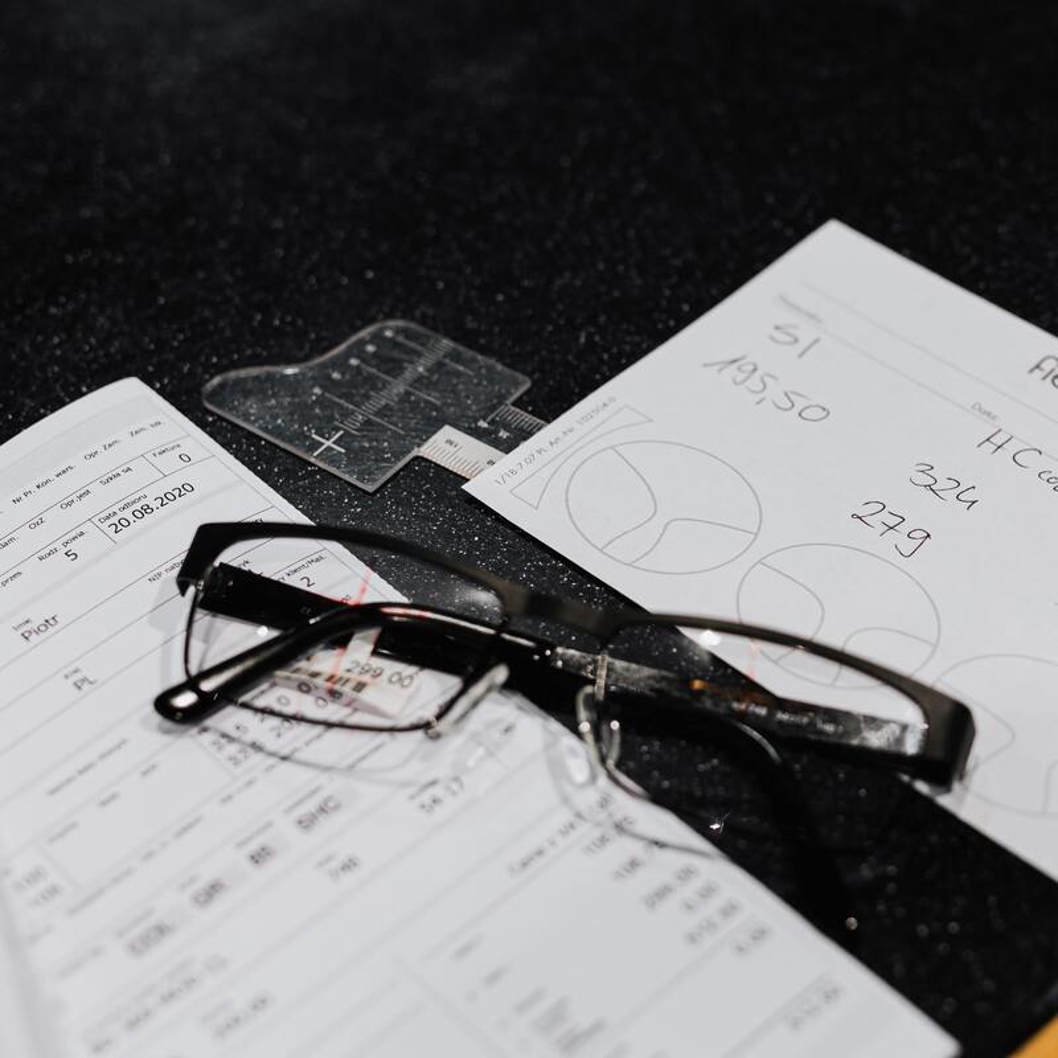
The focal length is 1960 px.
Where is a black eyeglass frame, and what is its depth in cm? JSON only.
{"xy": [599, 622], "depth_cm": 33.1}
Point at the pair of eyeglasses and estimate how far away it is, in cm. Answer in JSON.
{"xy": [558, 655], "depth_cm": 33.1}
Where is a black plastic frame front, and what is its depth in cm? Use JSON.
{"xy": [607, 622], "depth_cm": 33.1}
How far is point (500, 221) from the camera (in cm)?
43.1
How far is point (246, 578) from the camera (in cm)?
34.3
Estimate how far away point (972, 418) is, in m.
0.373
